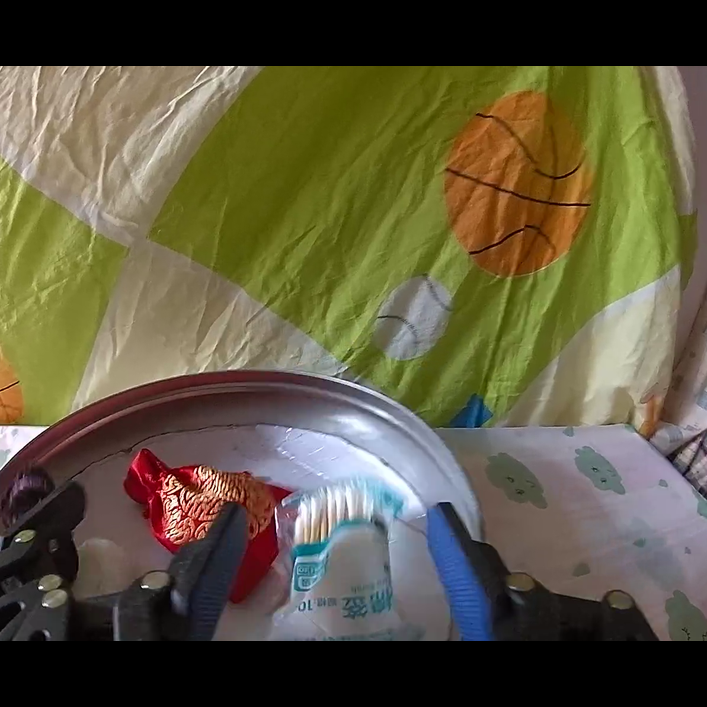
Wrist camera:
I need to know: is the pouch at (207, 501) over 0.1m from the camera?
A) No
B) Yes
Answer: B
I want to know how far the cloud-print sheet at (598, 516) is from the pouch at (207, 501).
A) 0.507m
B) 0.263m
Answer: B
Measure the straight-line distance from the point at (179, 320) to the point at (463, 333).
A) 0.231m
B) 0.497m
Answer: A
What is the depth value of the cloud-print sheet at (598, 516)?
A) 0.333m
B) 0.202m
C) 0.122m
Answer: B
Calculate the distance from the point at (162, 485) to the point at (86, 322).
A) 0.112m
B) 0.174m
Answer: B
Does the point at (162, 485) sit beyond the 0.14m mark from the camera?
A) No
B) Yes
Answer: B
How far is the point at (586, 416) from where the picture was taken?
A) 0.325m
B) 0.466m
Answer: A
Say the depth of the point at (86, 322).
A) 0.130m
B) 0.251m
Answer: B
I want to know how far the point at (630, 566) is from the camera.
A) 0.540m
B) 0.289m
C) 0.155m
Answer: C
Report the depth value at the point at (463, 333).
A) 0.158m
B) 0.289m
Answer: B
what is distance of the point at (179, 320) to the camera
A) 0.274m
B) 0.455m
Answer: A
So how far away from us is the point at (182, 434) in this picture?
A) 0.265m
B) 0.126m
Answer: A
